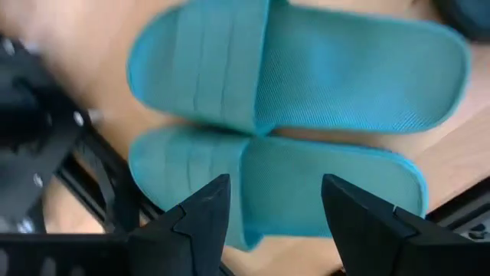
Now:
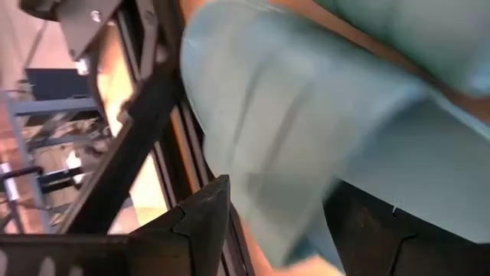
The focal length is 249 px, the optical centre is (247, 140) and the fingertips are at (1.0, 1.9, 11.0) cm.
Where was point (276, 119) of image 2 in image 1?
[206, 175]
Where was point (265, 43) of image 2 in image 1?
[182, 149]
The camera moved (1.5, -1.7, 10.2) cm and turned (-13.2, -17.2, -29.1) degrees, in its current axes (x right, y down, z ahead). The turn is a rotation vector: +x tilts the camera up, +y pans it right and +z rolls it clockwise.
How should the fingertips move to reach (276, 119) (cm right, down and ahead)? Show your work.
In image 1: (206, 175)
Lens distortion: small, but the point shifts too little to triangulate reliably
Depth by eye ≈ 10.1 cm
Right of the camera = (x - centre x) · depth / focal length = (276 - 247) · 10.1 / 249 = 1.2 cm
Down from the camera = (y - centre y) · depth / focal length = (119 - 140) · 10.1 / 249 = -0.9 cm
From the fingertips = (right, down, depth) - fingertips = (1.2, -0.9, 10.1) - (1.0, 1.9, 11.0) = (0.2, -2.8, -0.9) cm
Is that point where the fingertips would close? no
